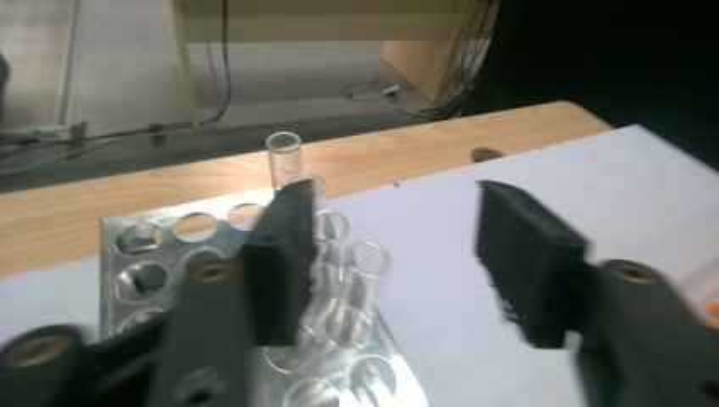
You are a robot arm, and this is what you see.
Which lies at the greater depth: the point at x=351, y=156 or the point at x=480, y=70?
the point at x=480, y=70
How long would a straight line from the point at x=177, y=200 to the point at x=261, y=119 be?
~4.5 feet
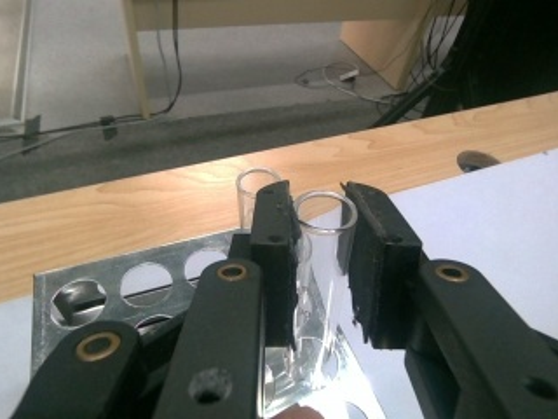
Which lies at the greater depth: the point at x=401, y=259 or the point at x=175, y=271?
the point at x=175, y=271
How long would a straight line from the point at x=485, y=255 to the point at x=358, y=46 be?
~6.4 feet
